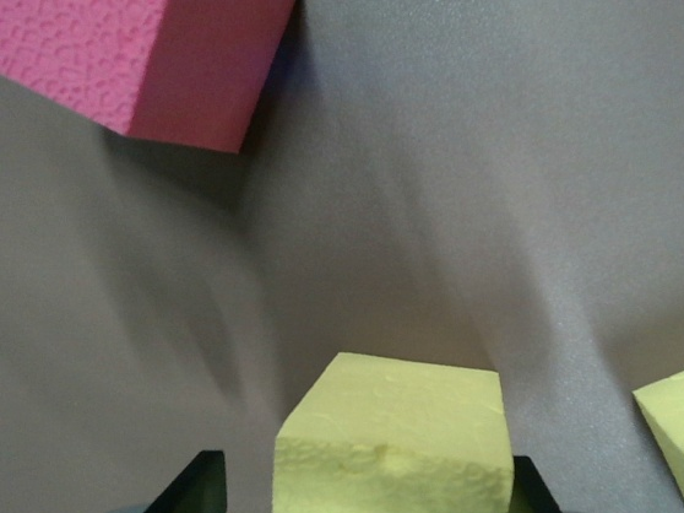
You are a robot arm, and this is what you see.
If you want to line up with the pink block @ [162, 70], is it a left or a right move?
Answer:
Left!
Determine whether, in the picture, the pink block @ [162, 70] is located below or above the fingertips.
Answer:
Above.
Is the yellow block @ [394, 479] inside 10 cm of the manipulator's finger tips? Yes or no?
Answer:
Yes.
